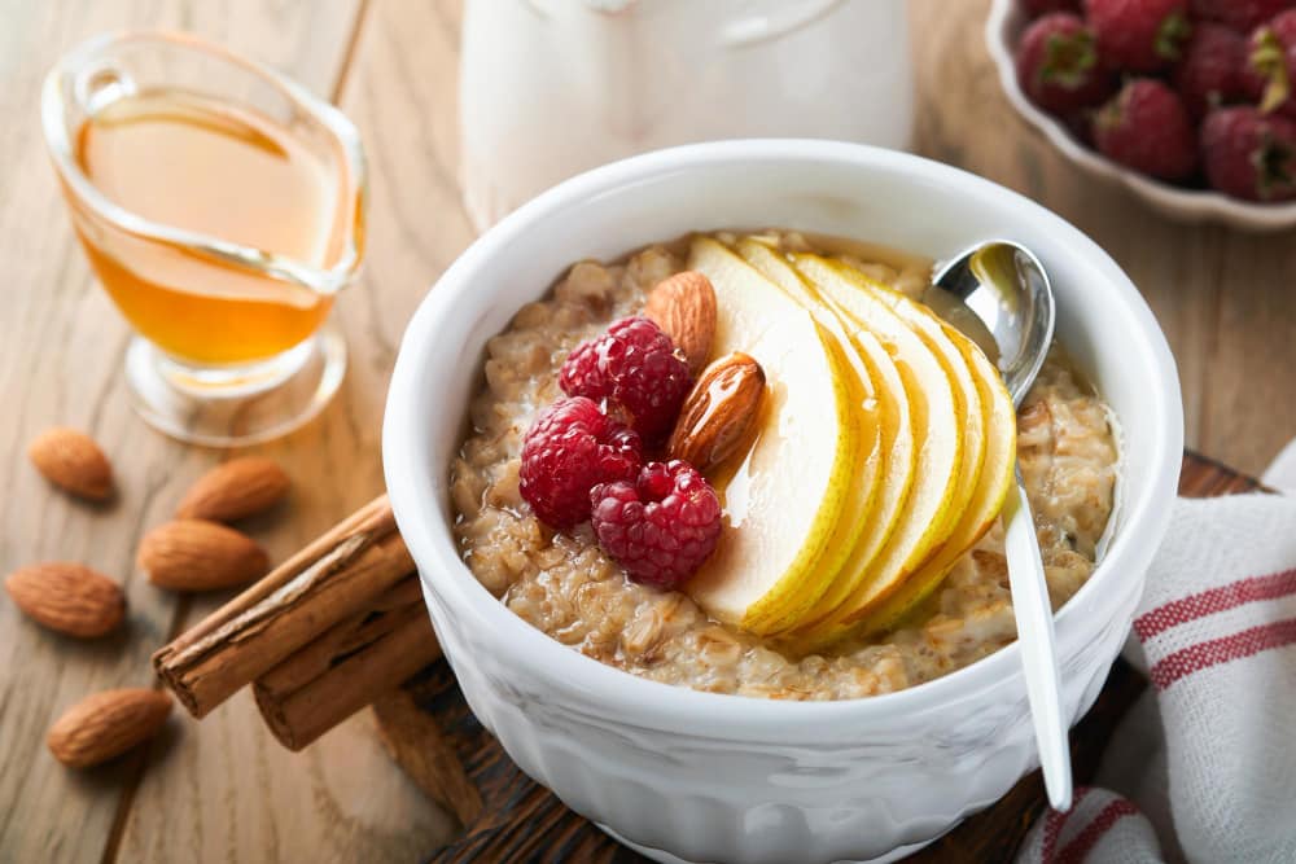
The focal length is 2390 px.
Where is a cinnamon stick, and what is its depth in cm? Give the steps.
Pixel: (288, 609)
Opposite edges: (171, 689), (397, 534)
Apparent size = √((397 - 171)² + (689 - 534)²) = 274 px
Actual size ≈ 4.8 cm
Depth = focal length · actual size / apparent size = 2390 · 4.8 / 274 = 41.9 cm
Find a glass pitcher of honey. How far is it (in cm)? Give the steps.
Pixel: (209, 227)
Opposite edges: (143, 33), (283, 433)
Apparent size = √((283 - 143)² + (433 - 33)²) = 424 px
Actual size ≈ 9.1 cm
Depth = focal length · actual size / apparent size = 2390 · 9.1 / 424 = 51.3 cm
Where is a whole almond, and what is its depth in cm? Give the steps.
Pixel: (200, 556)
Opposite edges: (139, 552), (268, 561)
Apparent size = √((268 - 139)² + (561 - 552)²) = 129 px
Actual size ≈ 2.6 cm
Depth = focal length · actual size / apparent size = 2390 · 2.6 / 129 = 48.2 cm
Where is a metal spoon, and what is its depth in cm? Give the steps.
Pixel: (1021, 356)
Opposite edges: (998, 240), (1056, 807)
Apparent size = √((1056 - 998)² + (807 - 240)²) = 570 px
Actual size ≈ 9.5 cm
Depth = focal length · actual size / apparent size = 2390 · 9.5 / 570 = 39.8 cm
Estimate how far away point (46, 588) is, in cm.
46.7
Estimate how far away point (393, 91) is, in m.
0.577
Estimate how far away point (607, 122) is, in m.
0.486
